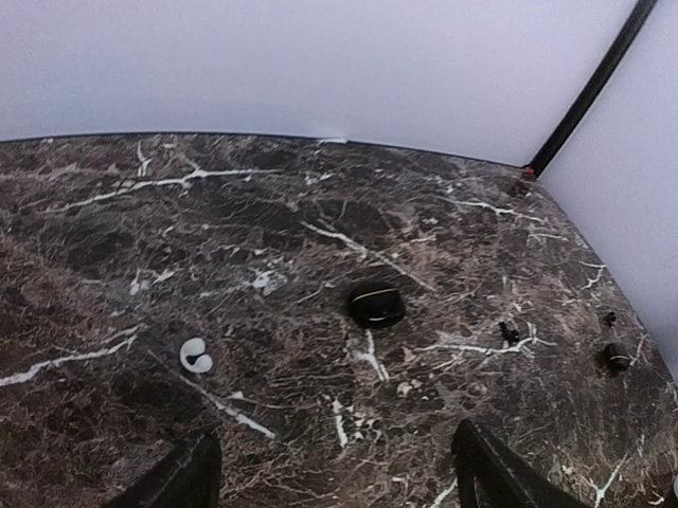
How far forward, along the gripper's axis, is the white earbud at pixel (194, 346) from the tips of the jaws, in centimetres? 14.6 cm.
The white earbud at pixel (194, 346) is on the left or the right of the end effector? Left.
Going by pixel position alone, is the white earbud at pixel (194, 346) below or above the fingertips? Above.
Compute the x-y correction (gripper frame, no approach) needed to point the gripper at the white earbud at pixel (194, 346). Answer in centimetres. Left 10.7 cm, down 8.2 cm.
